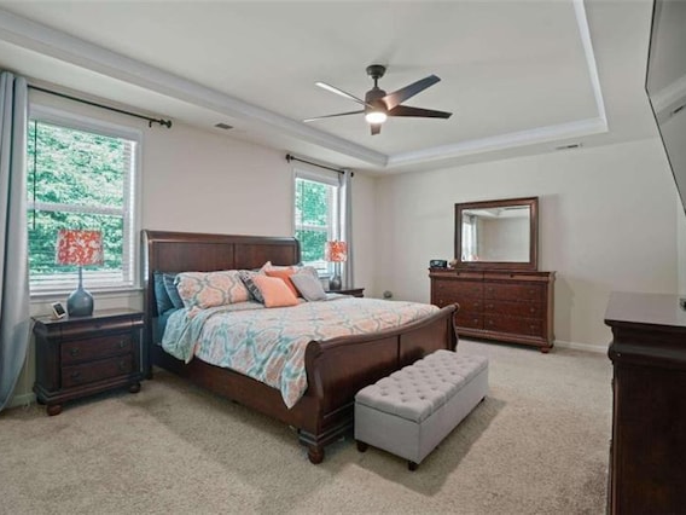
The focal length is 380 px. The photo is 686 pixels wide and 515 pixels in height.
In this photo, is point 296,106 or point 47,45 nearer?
point 47,45

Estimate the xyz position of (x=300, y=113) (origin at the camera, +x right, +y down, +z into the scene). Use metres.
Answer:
(-0.47, -1.59, 4.19)

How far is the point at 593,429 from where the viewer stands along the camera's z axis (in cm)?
266

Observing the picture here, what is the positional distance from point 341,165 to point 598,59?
3634mm

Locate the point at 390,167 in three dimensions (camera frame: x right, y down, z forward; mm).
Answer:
(764, -1442, 6078)

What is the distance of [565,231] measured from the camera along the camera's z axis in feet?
16.6

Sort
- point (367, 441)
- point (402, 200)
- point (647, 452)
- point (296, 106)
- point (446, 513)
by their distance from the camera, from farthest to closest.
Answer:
point (402, 200), point (296, 106), point (367, 441), point (446, 513), point (647, 452)

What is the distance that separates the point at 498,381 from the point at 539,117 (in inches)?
115

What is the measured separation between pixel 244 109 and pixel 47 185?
1908 millimetres

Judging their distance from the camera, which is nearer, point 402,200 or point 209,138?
point 209,138

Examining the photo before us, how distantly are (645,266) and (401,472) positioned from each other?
13.7ft

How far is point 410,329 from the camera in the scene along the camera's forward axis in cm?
303

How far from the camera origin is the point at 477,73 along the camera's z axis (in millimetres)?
3223

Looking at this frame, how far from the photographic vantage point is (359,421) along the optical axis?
91.8 inches

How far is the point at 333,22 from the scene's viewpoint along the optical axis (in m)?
2.53

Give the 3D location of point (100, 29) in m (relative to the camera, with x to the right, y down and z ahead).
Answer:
(-1.69, -1.59, 2.64)

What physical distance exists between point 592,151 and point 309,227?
3.90 meters

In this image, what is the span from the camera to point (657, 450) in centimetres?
99

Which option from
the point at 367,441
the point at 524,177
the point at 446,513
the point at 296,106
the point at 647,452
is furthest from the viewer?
the point at 524,177

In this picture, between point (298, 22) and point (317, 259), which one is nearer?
point (298, 22)

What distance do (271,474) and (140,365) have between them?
6.42 ft

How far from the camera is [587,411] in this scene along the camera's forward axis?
2.96 meters

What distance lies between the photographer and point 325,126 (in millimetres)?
4617
